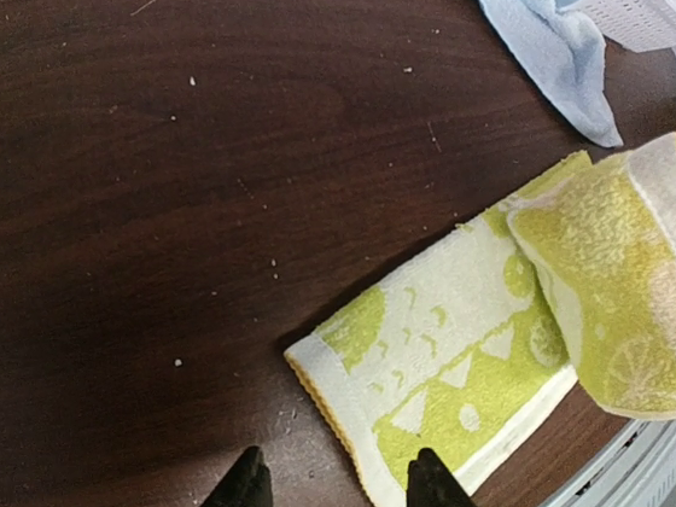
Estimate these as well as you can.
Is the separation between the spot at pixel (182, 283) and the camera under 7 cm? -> no
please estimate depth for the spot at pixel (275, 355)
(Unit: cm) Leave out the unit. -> 16.6
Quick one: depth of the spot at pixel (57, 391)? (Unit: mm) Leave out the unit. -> 130
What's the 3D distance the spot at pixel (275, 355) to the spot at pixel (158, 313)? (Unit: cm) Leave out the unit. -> 5.2
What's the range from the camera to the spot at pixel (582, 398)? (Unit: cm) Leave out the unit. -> 23.2
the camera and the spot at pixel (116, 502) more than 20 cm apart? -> no
